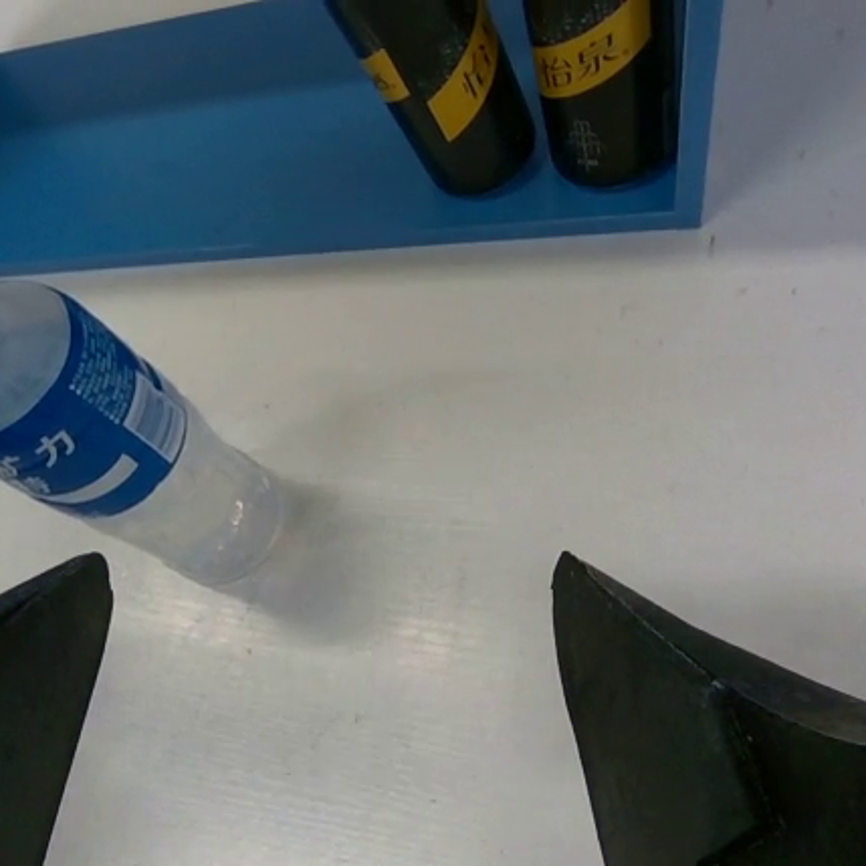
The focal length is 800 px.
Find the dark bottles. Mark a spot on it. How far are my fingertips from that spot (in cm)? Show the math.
Where the fingertips would meet: pixel (327, 579), depth ~ 14.9 cm
Dark bottles: pixel (441, 81), depth ~ 33.0 cm
Ahead = object depth - fingertip depth = 33.0 - 14.9 = 18.1 cm
Right of the fingertips ~ 4.1 cm
Down from the fingertips ~ -18.5 cm
Straight-line distance = sqrt(ahead**2 + right**2 + down**2) = sqrt(18.1**2 + 4.1**2 + (-18.5)**2) = 26.2 cm
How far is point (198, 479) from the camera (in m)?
0.314
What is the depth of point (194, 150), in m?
0.484
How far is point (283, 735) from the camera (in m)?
0.344
